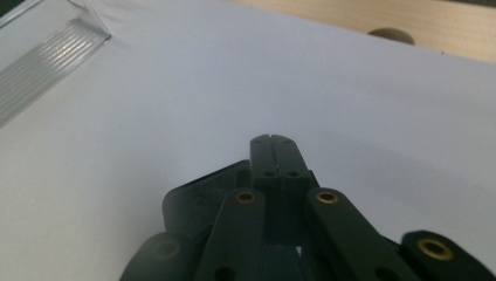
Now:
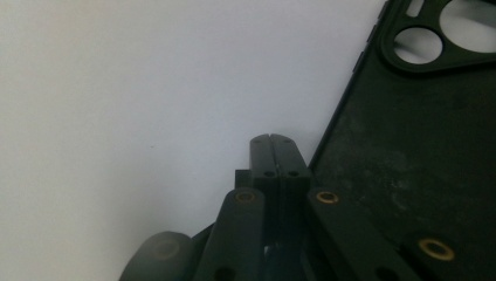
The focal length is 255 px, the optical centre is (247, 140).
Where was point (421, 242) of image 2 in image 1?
on the gripper
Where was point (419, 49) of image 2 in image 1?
out of view
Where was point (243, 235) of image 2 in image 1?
on the gripper
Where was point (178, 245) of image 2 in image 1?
on the gripper
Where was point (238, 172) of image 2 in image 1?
on the gripper
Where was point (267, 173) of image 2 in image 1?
on the gripper
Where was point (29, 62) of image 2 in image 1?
out of view
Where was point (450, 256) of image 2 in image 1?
on the gripper
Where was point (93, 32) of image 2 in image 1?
out of view
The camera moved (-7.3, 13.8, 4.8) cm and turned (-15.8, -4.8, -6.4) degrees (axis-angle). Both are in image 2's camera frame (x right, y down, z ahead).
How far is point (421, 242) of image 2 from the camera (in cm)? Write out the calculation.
Match in image 1: it moves with the camera, so can't triangulate
Depth ~ 5.5 cm
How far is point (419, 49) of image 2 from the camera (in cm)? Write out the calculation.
Match in image 1: out of view, so can't triangulate
Depth ~ 11.5 cm
